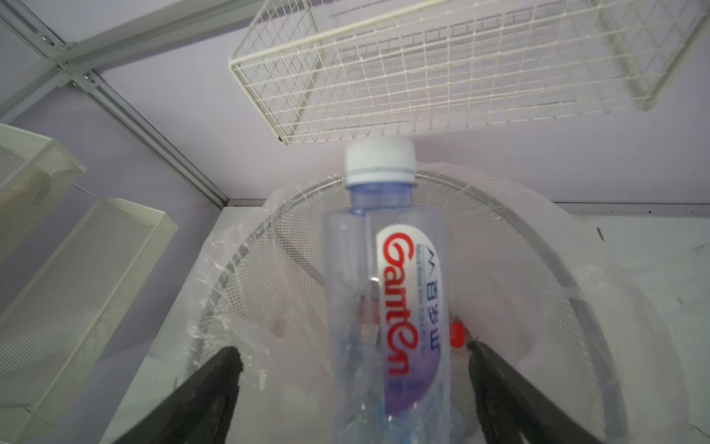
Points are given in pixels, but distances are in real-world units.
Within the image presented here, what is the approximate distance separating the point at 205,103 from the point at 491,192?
1.648ft

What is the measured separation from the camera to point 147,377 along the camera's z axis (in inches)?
20.02

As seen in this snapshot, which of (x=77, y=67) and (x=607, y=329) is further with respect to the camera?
(x=77, y=67)

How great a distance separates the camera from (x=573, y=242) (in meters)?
0.143

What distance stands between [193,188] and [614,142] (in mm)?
859

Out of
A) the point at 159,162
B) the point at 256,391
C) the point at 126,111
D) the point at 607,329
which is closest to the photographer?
the point at 607,329

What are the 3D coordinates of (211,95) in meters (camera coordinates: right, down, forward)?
(-0.248, -0.200, 0.445)

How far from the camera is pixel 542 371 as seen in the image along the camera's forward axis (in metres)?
0.152

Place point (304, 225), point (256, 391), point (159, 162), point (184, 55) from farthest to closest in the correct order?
point (159, 162)
point (184, 55)
point (304, 225)
point (256, 391)

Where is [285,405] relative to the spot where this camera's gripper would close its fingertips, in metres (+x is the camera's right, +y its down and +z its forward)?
(-0.057, 0.108, 0.127)

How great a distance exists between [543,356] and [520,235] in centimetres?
6.9

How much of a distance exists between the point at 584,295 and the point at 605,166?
0.381 m

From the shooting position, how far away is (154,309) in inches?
23.19

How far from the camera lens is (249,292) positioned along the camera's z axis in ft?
0.754

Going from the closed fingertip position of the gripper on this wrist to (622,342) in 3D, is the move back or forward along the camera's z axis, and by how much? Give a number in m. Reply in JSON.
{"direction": "forward", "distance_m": 0.024}

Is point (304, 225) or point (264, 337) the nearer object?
point (264, 337)

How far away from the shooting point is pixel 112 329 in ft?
1.351

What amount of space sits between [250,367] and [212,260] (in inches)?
3.55

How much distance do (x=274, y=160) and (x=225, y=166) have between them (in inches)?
6.20

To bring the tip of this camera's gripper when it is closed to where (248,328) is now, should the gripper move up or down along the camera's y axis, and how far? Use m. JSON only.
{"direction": "down", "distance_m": 0.040}

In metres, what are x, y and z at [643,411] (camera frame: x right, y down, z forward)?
(0.125, 0.079, 0.107)

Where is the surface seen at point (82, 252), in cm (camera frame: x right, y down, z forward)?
(-48.6, 6.4, 45.1)

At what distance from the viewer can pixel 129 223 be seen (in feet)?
1.645

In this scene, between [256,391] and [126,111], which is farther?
[126,111]

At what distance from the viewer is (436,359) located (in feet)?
0.375

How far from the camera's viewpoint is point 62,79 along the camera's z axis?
42.9cm

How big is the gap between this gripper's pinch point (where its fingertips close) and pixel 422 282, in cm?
4.7
